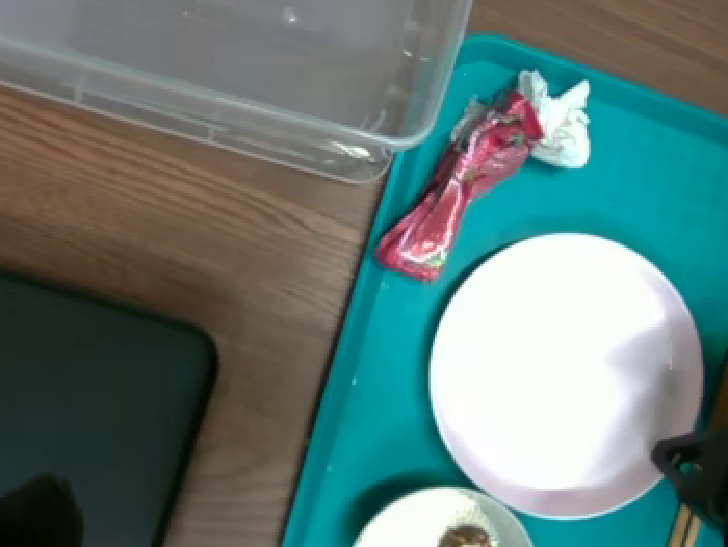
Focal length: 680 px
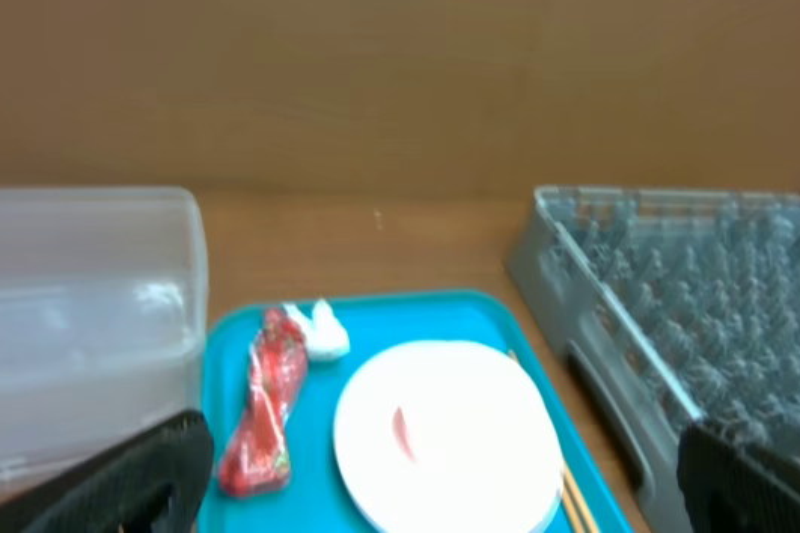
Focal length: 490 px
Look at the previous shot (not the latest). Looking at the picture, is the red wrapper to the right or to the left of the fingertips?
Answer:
right
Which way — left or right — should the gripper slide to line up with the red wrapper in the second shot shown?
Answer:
left
